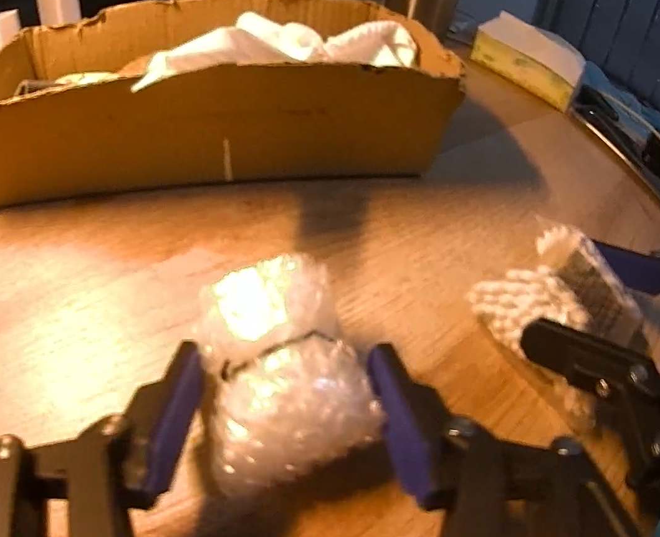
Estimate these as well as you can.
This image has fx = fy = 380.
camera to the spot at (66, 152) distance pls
Close to 13.7 cm.
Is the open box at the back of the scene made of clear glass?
No, it appears to be brown cardboard.
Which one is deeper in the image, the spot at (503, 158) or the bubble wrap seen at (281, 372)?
The spot at (503, 158) sits farther back.
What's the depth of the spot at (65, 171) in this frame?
It's roughly 14.7 cm from the lens.
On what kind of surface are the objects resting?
A light brown wooden tabletop.
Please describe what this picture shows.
A bubble-wrapped item sits between the dark, blue-padded fingers of a gripper on a wooden table, with an open cardboard box holding white material behind it and another gripper near a whitish knitted or woven item at the right.
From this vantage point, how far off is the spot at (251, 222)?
The depth is 17.2 cm.
